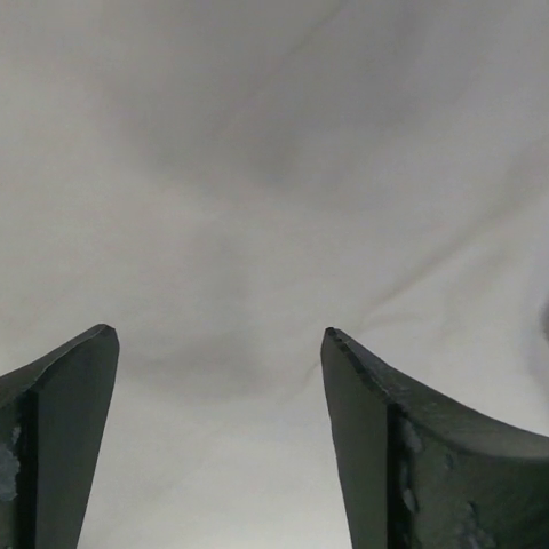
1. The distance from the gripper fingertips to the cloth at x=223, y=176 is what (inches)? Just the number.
4
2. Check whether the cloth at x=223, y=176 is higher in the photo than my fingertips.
yes
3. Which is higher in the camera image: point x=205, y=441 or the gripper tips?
the gripper tips
